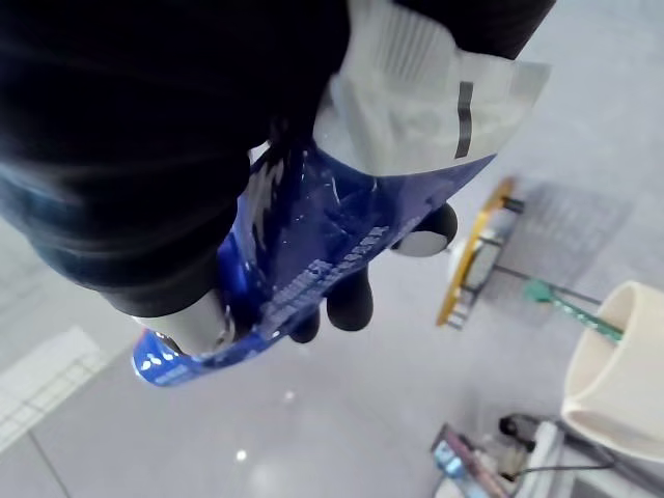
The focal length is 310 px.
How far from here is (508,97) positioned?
0.07 m

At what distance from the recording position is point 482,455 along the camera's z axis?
34.26 inches

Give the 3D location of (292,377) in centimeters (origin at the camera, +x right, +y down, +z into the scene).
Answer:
(-12.6, 47.1, 126.7)

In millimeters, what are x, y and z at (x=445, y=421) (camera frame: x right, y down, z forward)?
(471, 619, 1203)

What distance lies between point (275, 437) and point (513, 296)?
1001 mm

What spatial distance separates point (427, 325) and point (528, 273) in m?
0.34

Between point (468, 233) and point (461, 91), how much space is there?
61.5 centimetres

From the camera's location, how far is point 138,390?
1154 millimetres

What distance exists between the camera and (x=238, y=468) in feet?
3.75

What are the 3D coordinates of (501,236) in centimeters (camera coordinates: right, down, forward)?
(32.5, -4.6, 57.0)

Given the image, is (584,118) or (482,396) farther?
(482,396)

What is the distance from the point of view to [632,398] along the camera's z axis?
17.6 cm

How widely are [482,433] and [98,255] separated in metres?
1.29

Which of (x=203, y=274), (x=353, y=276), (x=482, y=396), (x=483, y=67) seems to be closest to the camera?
(x=483, y=67)

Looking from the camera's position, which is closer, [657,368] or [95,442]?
[657,368]

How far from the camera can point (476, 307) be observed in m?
0.73

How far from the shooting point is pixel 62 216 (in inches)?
2.15

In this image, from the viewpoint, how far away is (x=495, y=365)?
82.6cm

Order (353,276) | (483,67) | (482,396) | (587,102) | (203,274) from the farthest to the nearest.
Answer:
(482,396)
(587,102)
(353,276)
(203,274)
(483,67)

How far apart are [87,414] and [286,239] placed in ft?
4.72

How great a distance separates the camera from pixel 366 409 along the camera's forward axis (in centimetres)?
132.3

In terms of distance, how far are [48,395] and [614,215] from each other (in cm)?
159.3

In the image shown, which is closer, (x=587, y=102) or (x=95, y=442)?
(x=587, y=102)
